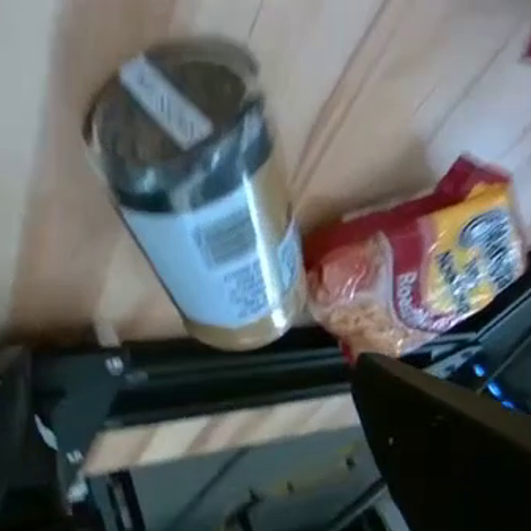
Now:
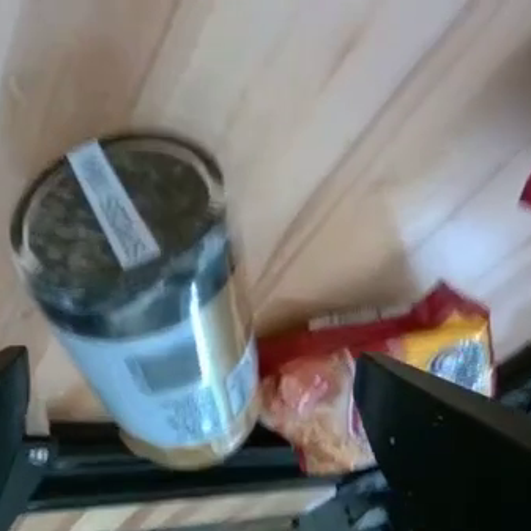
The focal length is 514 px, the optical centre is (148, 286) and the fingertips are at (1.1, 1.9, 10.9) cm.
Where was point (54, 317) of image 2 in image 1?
[126, 202]
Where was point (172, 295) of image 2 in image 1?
[225, 165]
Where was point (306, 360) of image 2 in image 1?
[344, 248]
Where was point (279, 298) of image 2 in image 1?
[312, 196]
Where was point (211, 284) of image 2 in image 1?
[256, 156]
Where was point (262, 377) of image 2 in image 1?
[306, 269]
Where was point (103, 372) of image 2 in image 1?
[173, 249]
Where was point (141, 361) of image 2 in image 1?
[205, 232]
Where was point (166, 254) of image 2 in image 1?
[217, 131]
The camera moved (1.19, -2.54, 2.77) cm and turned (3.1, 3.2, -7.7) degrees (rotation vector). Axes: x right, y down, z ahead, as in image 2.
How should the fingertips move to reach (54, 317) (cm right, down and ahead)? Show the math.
Same point in image 1: (126, 202)
Lens distortion: small
Without the rotation = (126, 202) rotated by (-3.1, -3.2, 7.7) degrees = (107, 226)
Parallax in y = 226 - 317 = -91 px
Pixels from centre = 226 - 286 = -60 px
Depth = (focal length * move down - pixels from centre * move ahead) / parallax = (514 * (-2.54) - (-60) * 2.77) / (-91) = (-1305.56 - (-166.2)) / (-91) = -1139.36 / (-91) = 12.5 cm
Right of the camera = (x - centre x) * depth / focal length = (54 - 148) * 12.5 / 514 = -2.3 cm
Down from the camera = (y - centre y) * depth / focal length = (317 - 286) * 12.5 / 514 = 0.8 cm
From the fingertips = (right, down, depth) - fingertips = (-2.3, 0.8, 12.5) - (1.1, 1.9, 10.9) = (-3.4, -1.1, 1.6) cm
Between the fingers? no
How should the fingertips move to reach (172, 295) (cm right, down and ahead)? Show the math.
Same point in image 1: (225, 165)
Lens distortion: small
Without the rotation = (225, 165) rotated by (-3.1, -3.2, 7.7) degrees = (209, 204)
Parallax in y = 204 - 295 = -91 px
Pixels from centre = 204 - 286 = -82 px
Depth = (focal length * move down - pixels from centre * move ahead) / parallax = (514 * (-2.54) - (-82) * 2.77) / (-91) = (-1305.56 - (-227.14)) / (-91) = -1078.42 / (-91) = 11.9 cm
Right of the camera = (x - centre x) * depth / focal length = (172 - 148) * 11.9 / 514 = 0.6 cm
Down from the camera = (y - centre y) * depth / focal length = (295 - 286) * 11.9 / 514 = 0.2 cm
From the fingertips = (right, down, depth) - fingertips = (0.6, 0.2, 11.9) - (1.1, 1.9, 10.9) = (-0.5, -1.7, 1.0) cm
Between the fingers? maybe
